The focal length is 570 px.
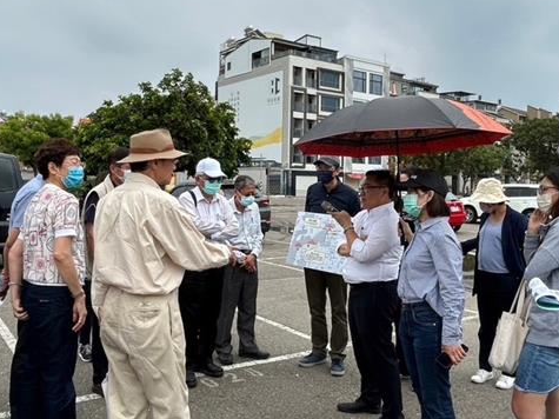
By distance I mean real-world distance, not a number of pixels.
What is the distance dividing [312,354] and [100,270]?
317 cm

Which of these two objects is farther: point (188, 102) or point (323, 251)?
point (188, 102)

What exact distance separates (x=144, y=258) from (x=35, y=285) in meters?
0.96

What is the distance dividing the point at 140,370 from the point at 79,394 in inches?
85.9

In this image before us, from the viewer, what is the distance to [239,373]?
5.16 meters

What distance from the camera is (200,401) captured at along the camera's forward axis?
4408 mm

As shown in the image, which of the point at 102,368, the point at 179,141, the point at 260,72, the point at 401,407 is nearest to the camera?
the point at 401,407

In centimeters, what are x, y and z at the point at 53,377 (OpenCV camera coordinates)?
(-134, 100, 327)

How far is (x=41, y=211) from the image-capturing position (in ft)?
11.0

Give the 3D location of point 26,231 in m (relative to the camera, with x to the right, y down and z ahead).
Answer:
(-1.51, 0.14, 3.37)

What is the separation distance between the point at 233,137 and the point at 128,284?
55.4 feet

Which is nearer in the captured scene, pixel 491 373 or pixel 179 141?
pixel 491 373

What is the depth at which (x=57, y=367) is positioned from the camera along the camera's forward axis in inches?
129

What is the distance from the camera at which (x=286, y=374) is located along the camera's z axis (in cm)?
513

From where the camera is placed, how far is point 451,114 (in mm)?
4138

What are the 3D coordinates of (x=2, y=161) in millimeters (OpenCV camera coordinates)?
(-5317, -890, 10983)

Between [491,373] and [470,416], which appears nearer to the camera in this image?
[470,416]

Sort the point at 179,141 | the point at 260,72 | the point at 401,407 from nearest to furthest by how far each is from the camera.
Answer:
the point at 401,407 < the point at 179,141 < the point at 260,72

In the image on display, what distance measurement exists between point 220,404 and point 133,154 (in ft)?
7.56

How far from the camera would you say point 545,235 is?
3.13 meters

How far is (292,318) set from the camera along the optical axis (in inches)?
293

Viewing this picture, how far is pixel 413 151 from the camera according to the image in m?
5.28

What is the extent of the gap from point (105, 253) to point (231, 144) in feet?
53.4
